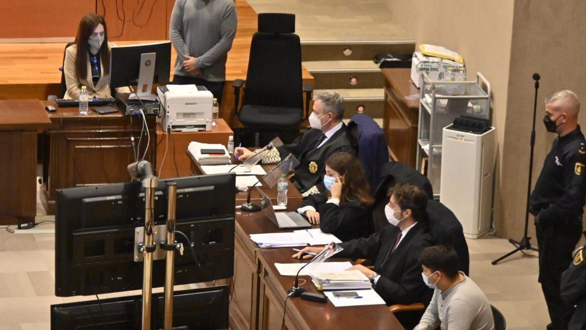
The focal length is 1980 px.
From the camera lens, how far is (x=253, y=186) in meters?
12.1

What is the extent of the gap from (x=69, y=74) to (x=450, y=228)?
6.88m

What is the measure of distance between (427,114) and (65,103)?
10.2 feet

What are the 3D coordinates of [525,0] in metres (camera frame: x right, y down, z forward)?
(1.78, -1.26, 15.20)

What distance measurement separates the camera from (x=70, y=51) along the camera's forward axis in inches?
640

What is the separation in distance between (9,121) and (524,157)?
4.03m

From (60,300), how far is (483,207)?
4.21 m

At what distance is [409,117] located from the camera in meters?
17.4

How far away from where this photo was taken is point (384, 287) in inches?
394

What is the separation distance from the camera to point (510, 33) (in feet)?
50.6

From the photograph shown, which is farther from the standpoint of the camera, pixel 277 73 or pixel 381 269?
pixel 277 73

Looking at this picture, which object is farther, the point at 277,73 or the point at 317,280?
the point at 277,73

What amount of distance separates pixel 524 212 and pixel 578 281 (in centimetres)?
630

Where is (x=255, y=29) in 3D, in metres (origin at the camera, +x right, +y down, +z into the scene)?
(-0.44, -1.59, 23.33)

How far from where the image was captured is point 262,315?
10.8 m

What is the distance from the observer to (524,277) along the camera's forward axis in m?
14.4

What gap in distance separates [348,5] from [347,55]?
319 cm

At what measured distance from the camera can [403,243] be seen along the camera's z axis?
34.0 feet

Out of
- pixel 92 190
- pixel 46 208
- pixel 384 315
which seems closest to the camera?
pixel 92 190

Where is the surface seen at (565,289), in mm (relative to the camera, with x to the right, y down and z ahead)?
(1317, 599, 9574)

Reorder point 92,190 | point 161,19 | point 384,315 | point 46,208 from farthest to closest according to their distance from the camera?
point 161,19, point 46,208, point 384,315, point 92,190

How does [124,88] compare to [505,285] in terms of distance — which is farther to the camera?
[124,88]

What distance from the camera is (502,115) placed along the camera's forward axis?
15739 mm
